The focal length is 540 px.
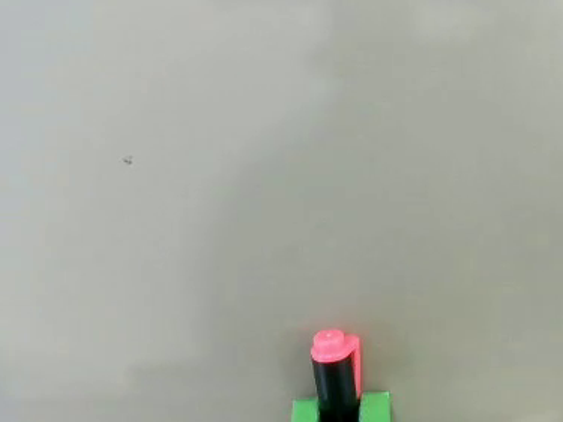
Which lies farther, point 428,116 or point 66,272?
point 66,272

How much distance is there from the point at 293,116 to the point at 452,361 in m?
0.080

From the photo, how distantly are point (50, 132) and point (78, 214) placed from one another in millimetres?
24

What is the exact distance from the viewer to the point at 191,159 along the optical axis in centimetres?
13.9

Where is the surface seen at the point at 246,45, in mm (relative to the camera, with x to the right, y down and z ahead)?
(-9, -41, 130)

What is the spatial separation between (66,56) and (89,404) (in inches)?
4.29

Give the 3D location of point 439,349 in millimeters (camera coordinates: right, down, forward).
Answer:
(44, 38, 144)

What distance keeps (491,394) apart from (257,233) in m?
0.083

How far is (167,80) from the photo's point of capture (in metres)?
0.135

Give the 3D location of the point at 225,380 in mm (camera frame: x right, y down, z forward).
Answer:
(-17, 50, 156)

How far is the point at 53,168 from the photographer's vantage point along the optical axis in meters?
0.145

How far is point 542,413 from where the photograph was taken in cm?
14.5

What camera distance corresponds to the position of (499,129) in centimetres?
12.6

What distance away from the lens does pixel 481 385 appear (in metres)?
0.145

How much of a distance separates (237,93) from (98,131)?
4.0cm

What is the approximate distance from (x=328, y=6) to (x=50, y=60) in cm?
7.5

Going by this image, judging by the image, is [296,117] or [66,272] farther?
[66,272]

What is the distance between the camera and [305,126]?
0.133 m

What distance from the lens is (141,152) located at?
14.0 centimetres

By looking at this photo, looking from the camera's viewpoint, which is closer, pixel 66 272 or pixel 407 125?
pixel 407 125

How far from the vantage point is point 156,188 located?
0.143 meters
